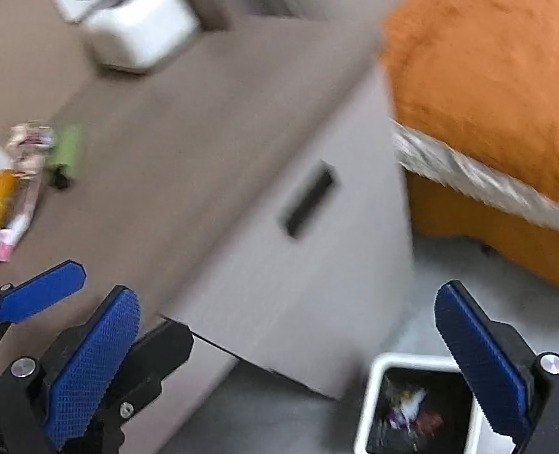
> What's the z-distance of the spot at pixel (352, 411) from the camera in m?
0.851 m
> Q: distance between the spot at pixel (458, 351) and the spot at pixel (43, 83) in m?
0.612 m
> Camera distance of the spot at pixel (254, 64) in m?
0.348 m
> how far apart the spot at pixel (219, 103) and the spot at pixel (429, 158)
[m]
0.461 m
